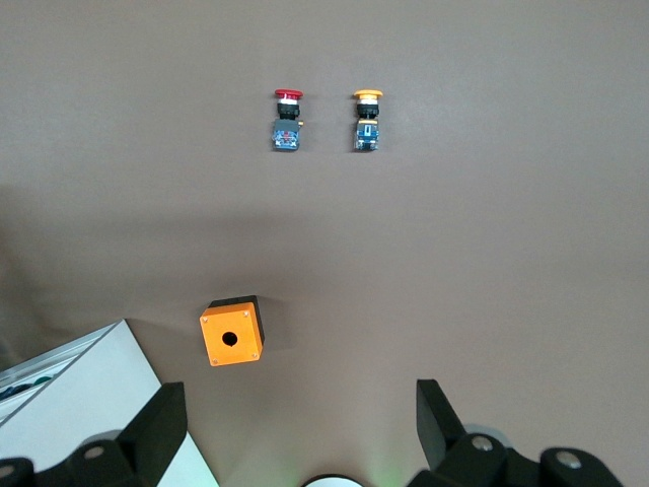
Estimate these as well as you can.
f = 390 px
Is the gap between the camera and the spot at pixel (x=170, y=341) smaller than 100 cm? Yes.
Tell me the distance from the viewpoint to the spot at pixel (x=103, y=118). ~54.5 cm.
What's the distance between the spot at pixel (x=219, y=171) and the spot at pixel (x=552, y=419)? ~68.2 cm.
Depth-wise, the spot at pixel (x=552, y=419) or the spot at pixel (x=219, y=171): which comes first? The spot at pixel (x=219, y=171).
